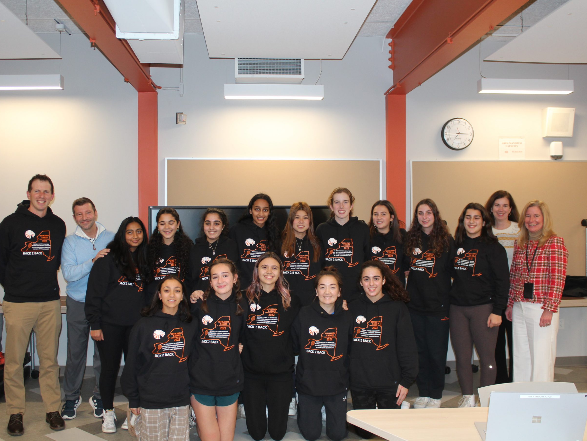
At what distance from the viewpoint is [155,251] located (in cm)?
324

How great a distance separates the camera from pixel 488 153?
4618 mm

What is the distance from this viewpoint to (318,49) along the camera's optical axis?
3.74 meters

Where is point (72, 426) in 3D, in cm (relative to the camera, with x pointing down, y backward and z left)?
(151, -317, 161)

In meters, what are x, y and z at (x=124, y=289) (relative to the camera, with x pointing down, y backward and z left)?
(0.48, -3.04, 1.19)

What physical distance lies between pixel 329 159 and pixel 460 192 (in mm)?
1448

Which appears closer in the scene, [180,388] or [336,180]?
[180,388]

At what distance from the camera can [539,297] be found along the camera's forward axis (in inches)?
124

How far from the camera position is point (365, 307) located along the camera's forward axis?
9.67 ft

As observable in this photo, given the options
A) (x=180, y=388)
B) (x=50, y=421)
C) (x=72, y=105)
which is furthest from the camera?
(x=72, y=105)

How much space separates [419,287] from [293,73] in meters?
2.22

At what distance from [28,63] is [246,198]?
8.50 ft

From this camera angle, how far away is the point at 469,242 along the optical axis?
3.37 m

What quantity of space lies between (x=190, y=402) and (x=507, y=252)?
2.77 m

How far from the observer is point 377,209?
11.4ft

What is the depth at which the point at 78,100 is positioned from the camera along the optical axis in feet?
14.4

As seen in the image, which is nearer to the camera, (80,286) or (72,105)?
(80,286)

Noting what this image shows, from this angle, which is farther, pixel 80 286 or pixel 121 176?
pixel 121 176

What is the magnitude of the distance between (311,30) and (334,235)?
1620 millimetres

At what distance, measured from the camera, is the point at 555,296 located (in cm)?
308

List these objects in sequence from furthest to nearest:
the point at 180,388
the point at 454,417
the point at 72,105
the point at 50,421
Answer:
the point at 72,105 → the point at 50,421 → the point at 180,388 → the point at 454,417

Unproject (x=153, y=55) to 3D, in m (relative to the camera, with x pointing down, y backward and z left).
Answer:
(-1.36, -3.59, 1.16)

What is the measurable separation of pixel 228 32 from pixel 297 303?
2170 millimetres
